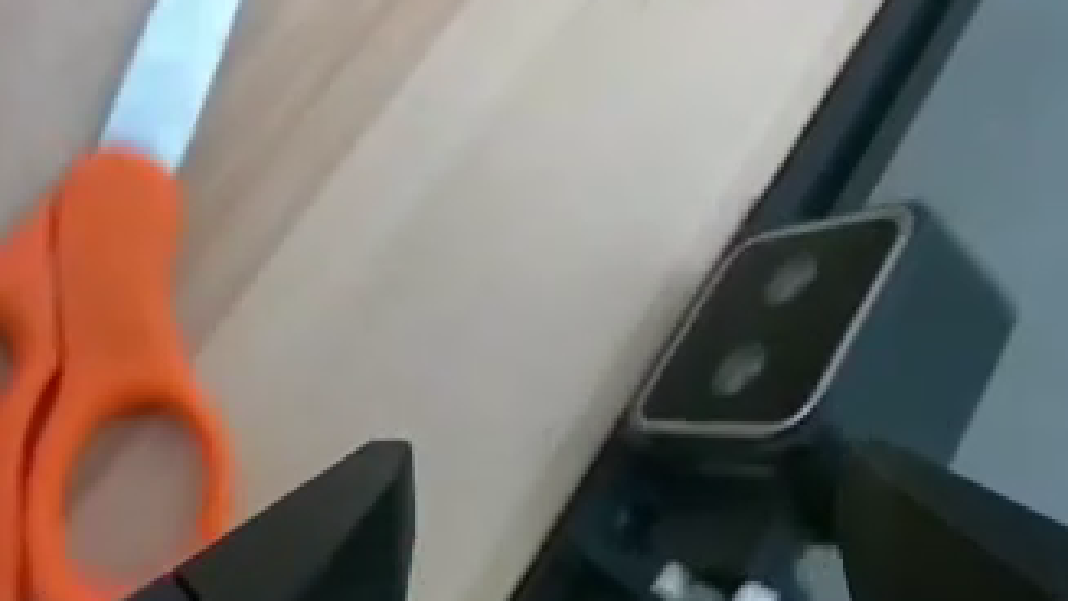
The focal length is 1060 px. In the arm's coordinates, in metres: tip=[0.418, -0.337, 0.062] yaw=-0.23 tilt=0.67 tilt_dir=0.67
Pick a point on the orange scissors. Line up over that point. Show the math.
Orange scissors: pixel (66, 289)
Going straight down, the gripper lands at: (411, 471)
Gap right in the image ~ -0.053 m
Gap up in the image ~ 0.026 m
Image right, in the arm's axes = (cos(yaw), sin(yaw)) = (cos(-0.23), sin(-0.23)) = (0.974, -0.228)
Image up, in the arm's axes = (-sin(yaw), cos(yaw)) = (0.228, 0.974)
Move = gap right * image right + gap up * image up = -0.053 * (0.974, -0.228) + 0.026 * (0.228, 0.974) = (-0.046, 0.037) m
Goal = tip + move = (0.418, -0.337) + (-0.046, 0.037) = (0.372, -0.300) m
Distance to move = sqrt((-0.046)**2 + 0.037**2) = 0.059 m
Already lined up (within 0.02 m)? 0.059 >= 0.02, so no
